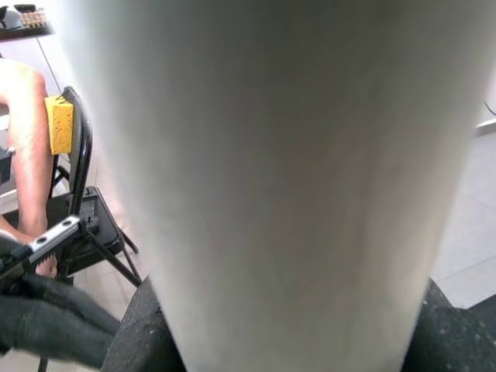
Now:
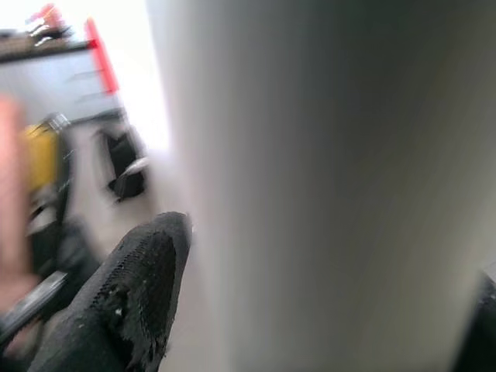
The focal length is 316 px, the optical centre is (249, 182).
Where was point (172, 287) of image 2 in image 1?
on the gripper
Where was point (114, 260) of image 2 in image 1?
on the gripper
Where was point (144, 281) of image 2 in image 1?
on the gripper
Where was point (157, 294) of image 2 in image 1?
on the gripper
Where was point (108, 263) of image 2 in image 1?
on the gripper
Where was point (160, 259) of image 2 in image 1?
on the gripper
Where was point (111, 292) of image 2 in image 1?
on the gripper
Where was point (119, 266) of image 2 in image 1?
on the gripper
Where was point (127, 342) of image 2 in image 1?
on the gripper
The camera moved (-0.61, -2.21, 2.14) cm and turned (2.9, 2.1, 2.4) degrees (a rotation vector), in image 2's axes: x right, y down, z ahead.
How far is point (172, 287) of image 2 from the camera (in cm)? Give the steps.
In image 1: it moves with the camera, so can't triangulate
Depth by eye ≈ 7.7 cm
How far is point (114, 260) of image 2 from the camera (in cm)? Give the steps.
In image 1: it moves with the camera, so can't triangulate
Depth by eye ≈ 7.1 cm
